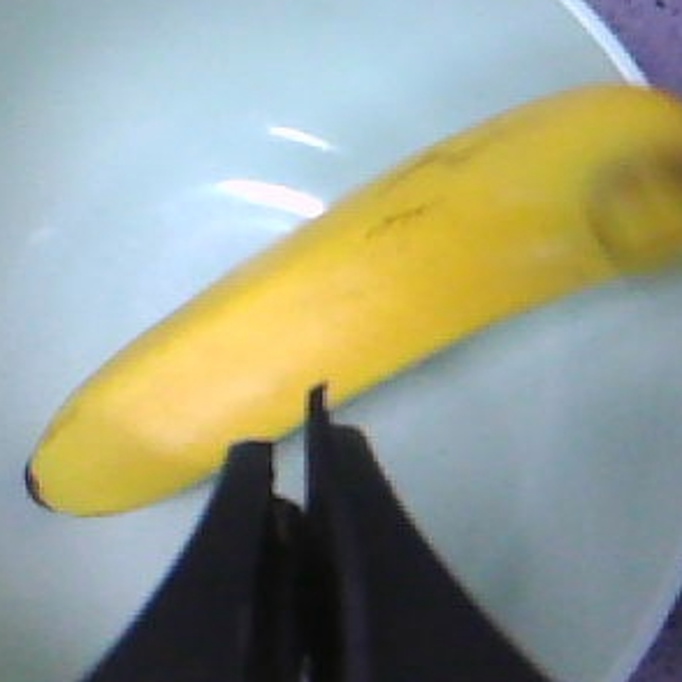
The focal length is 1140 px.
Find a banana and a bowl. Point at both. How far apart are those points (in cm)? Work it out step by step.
Banana: pixel (588, 186), depth ≈ 21.3 cm
Bowl: pixel (149, 52), depth ≈ 28.8 cm
Gap in the image plane ≈ 9.7 cm
Depth gap = 28.8 - 21.3 = 7.5 cm
Distance = sqrt(gap in the image plane^2 + depth gap^2) = sqrt(9.7^2 + 7.5^2) = 12.3 cm
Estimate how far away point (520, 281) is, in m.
0.226
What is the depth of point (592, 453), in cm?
24.3
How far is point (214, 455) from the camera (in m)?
0.257
